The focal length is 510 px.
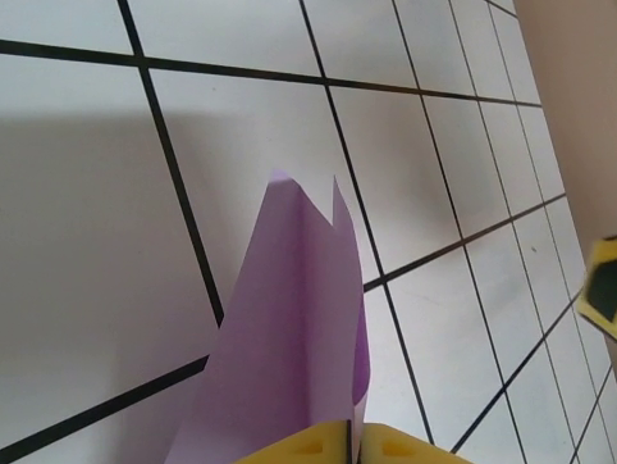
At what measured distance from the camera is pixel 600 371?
496mm

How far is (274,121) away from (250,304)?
83mm

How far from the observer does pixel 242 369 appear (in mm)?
162

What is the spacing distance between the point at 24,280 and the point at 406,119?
0.749ft

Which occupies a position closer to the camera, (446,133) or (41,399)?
(41,399)

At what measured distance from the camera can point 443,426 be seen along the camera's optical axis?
25.5 centimetres

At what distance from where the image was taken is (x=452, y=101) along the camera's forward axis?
0.362 m

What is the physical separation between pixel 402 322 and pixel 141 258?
0.462ft

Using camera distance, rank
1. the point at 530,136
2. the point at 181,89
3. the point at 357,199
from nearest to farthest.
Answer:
the point at 181,89
the point at 357,199
the point at 530,136

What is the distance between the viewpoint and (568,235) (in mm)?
515

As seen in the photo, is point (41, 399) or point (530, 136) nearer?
point (41, 399)

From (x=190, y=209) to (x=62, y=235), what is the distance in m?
0.043

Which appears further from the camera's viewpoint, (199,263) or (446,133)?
(446,133)

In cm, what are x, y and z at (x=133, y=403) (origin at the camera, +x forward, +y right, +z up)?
(14.3, -4.9, -4.8)

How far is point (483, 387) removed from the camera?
0.297 metres

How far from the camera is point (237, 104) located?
7.94 inches

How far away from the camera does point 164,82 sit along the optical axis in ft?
0.587

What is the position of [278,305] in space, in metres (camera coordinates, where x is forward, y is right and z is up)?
(0.172, -0.010, -0.025)

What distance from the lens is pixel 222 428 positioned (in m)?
0.154

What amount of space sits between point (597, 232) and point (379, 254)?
0.460 meters

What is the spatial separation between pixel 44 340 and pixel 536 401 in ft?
1.115

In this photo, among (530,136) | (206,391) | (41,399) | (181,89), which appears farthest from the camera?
(530,136)

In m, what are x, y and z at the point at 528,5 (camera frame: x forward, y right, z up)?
(0.596, 0.261, 0.268)
